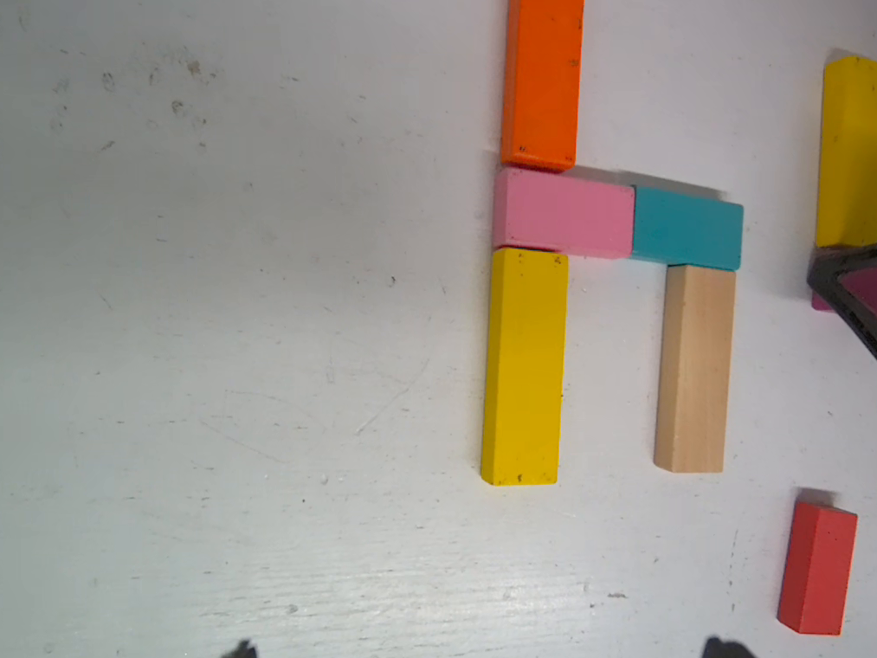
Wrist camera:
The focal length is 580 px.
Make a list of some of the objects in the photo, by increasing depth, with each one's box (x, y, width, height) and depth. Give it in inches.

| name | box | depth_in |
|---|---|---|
| yellow block | [480, 248, 89, 238] | 9.2 |
| pink block | [493, 167, 142, 92] | 9.2 |
| blue block | [631, 187, 113, 84] | 10.0 |
| natural wood block | [655, 265, 81, 208] | 10.4 |
| red block | [777, 501, 80, 134] | 11.5 |

